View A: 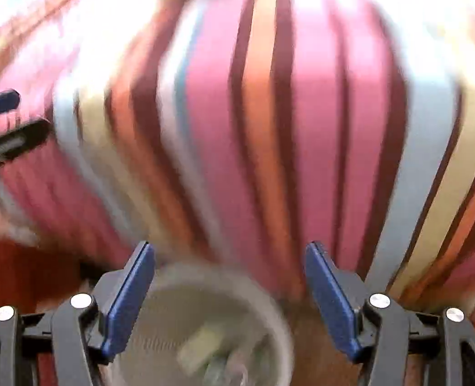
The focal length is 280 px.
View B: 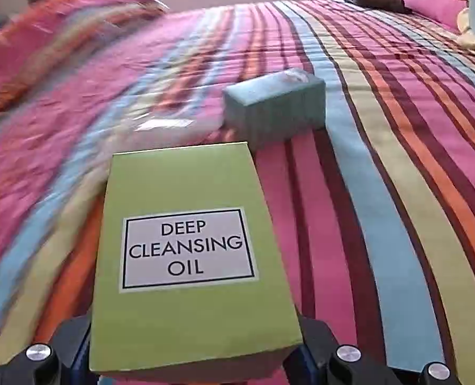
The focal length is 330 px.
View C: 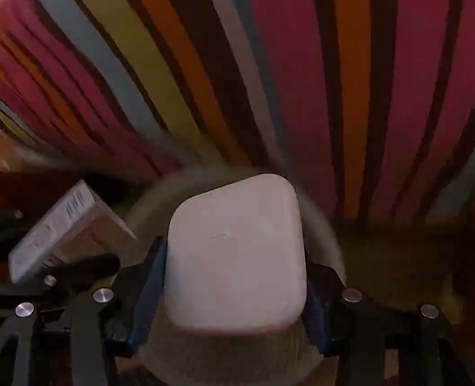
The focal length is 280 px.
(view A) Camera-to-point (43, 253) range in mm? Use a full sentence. From the lens, point (43, 253) is about 395 mm away.
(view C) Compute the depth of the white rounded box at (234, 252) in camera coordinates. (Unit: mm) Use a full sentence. The depth of the white rounded box at (234, 252) is 99 mm.
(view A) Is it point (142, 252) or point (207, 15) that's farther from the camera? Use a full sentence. Between point (142, 252) and point (207, 15), the more distant from the lens is point (207, 15).
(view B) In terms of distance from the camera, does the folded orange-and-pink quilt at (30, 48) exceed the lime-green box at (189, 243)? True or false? true
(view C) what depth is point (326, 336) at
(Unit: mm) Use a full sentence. Point (326, 336) lies at roughly 68 mm from the camera.
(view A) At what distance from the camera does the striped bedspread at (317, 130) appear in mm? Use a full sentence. The striped bedspread at (317, 130) is at a depth of 163 mm.
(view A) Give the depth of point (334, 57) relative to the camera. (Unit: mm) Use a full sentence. The z-distance from the camera to point (334, 57) is 138 mm.
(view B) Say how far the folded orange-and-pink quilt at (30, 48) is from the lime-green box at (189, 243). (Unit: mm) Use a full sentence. The estimated distance from the lime-green box at (189, 243) to the folded orange-and-pink quilt at (30, 48) is 770 mm.
